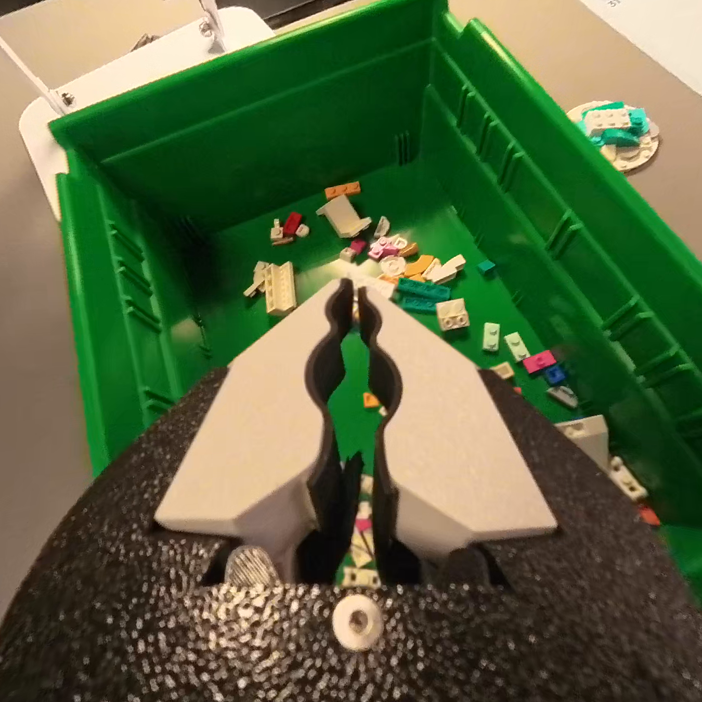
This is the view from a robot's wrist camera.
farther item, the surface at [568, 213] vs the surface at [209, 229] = surface at [209, 229]
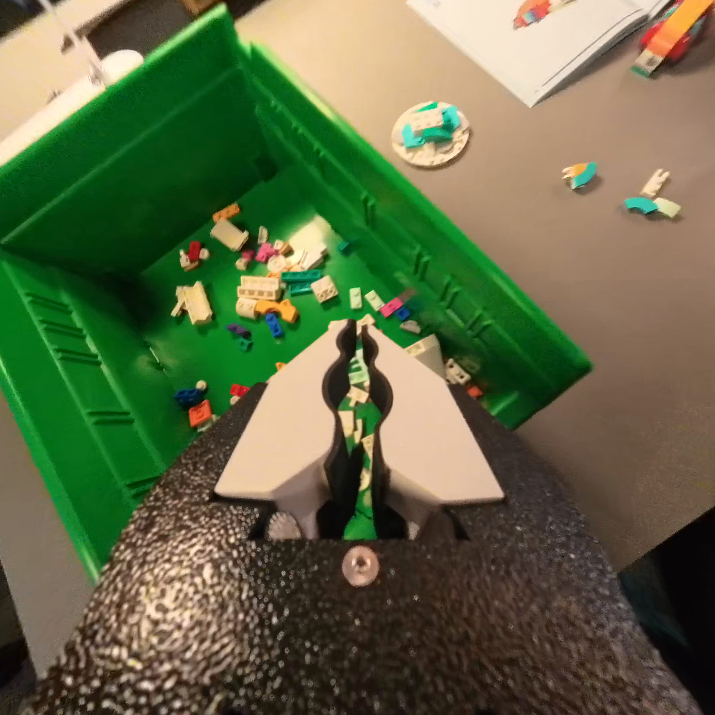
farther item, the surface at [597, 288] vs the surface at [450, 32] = surface at [450, 32]
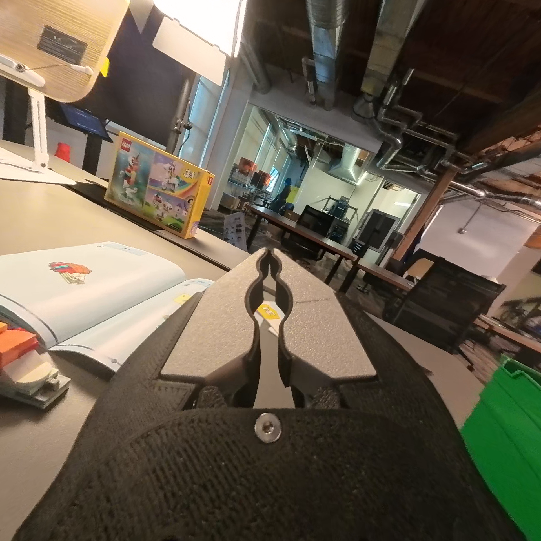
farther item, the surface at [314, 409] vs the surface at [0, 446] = surface at [0, 446]
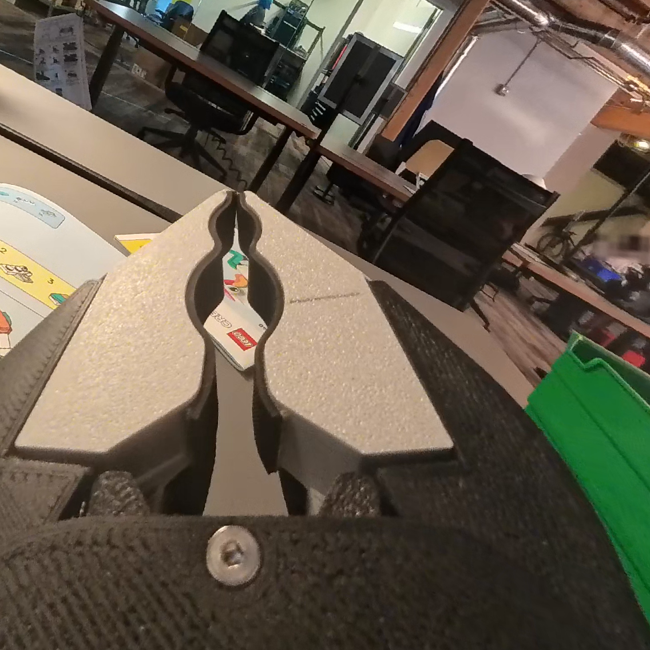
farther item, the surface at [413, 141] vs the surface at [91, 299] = surface at [413, 141]
